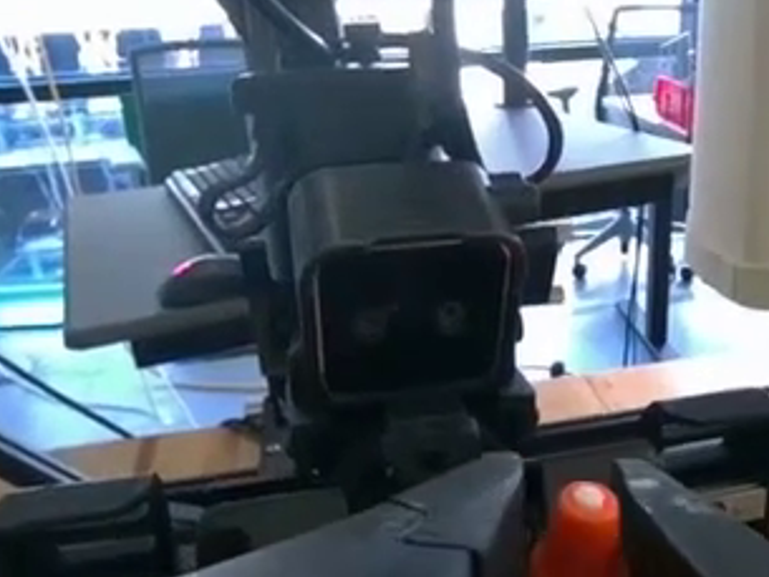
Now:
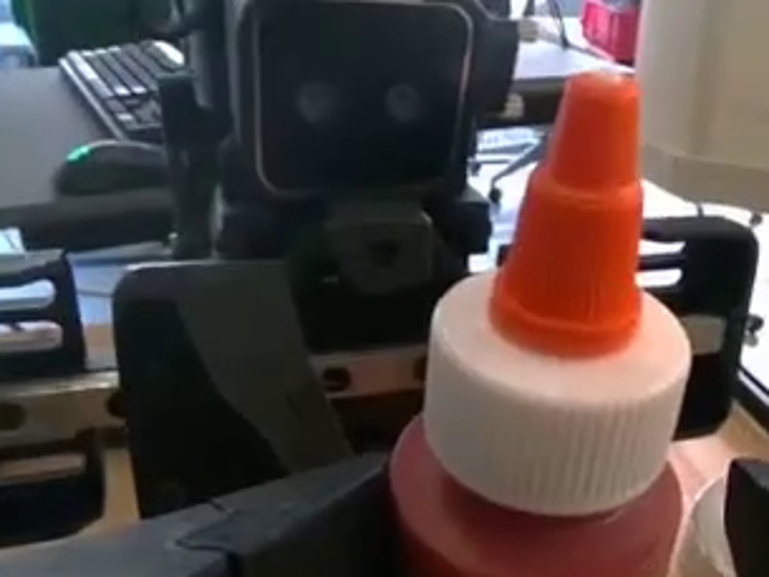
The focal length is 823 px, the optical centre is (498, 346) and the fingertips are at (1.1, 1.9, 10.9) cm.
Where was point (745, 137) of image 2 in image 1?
out of view
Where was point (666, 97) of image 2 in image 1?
[723, 208]
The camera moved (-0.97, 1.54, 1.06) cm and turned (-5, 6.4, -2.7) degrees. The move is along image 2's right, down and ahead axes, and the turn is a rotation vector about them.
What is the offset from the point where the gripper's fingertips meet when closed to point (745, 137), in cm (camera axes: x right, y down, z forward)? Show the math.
Match in image 1: out of view, so can't triangulate
Depth ≈ 27.3 cm
Right of the camera = (x − centre x) × depth ÷ focal length = (745 − 498) × 27.3 ÷ 823 = 8.2 cm
Down from the camera = (y − centre y) × depth ÷ focal length = (137 − 346) × 27.3 ÷ 823 = -6.9 cm
From the fingertips = (right, down, depth) − fingertips = (8.2, -6.9, 27.3) − (1.1, 1.9, 10.9) = (7.1, -8.8, 16.4) cm
Between the fingers? no
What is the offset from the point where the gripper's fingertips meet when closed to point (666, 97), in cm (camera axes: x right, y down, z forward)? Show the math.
Match in image 1: (723, 208)
Lens distortion: small
Without the rotation = (723, 208) rotated by (5, -6.4, 2.7) degrees = (638, 146)
Shift in y = 146 − 97 = 49 px
Pixels from centre = 146 − 346 = -200 px
Depth = (focal length × move down − pixels from centre × move ahead) ÷ shift = (823 × 1.54 − (-200) × 1.06) ÷ 49 = (1267.42 − (-212)) ÷ 49 = 1479.42 ÷ 49 = 30.2 cm
Right of the camera = (x − centre x) × depth ÷ focal length = (666 − 498) × 30.2 ÷ 823 = 6.2 cm
Down from the camera = (y − centre y) × depth ÷ focal length = (97 − 346) × 30.2 ÷ 823 = -9.1 cm
From the fingertips = (right, down, depth) − fingertips = (6.2, -9.1, 30.2) − (1.1, 1.9, 10.9) = (5.1, -11.0, 19.3) cm
Between the fingers? no
